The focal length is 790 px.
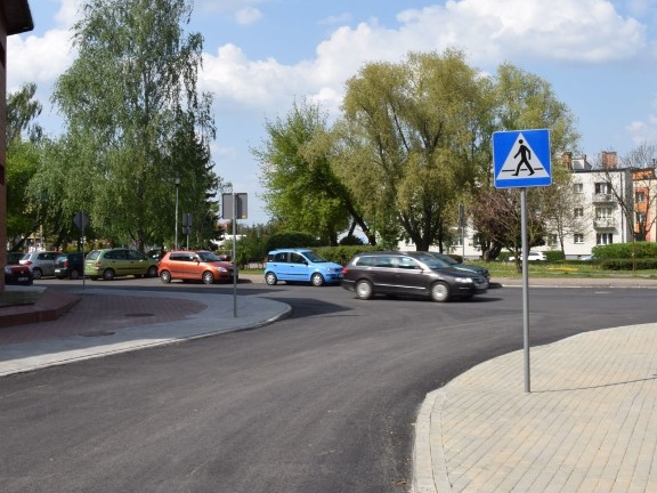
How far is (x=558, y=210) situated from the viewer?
4950 centimetres

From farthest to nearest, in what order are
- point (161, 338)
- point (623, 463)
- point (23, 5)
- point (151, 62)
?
point (151, 62)
point (23, 5)
point (161, 338)
point (623, 463)

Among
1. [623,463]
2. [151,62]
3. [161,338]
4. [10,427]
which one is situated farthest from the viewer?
[151,62]

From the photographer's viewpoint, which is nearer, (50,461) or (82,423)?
(50,461)

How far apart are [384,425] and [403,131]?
41.8 meters

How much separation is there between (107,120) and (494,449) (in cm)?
3764

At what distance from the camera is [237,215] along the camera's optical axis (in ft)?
59.9

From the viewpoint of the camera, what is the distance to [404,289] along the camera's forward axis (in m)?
23.7

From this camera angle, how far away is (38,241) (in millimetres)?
80369

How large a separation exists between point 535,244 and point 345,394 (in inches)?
1694

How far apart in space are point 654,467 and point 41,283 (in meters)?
37.9

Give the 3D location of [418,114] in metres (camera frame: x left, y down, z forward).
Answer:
(-5.36, -7.88, 47.09)

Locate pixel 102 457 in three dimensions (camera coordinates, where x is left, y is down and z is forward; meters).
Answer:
(1.82, 1.69, 6.48)

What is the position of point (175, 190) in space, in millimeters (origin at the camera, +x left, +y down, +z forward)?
(8126, -3005, 42215)

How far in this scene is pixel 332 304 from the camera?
2311 cm

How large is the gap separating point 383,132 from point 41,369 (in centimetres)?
3797

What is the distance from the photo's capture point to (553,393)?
865cm

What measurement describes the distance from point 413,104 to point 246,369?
3799 cm

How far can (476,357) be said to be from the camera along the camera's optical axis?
38.9ft

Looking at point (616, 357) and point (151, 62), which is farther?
point (151, 62)

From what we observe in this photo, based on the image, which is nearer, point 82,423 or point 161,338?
point 82,423

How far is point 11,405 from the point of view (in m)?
8.71

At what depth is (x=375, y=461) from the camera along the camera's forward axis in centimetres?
634
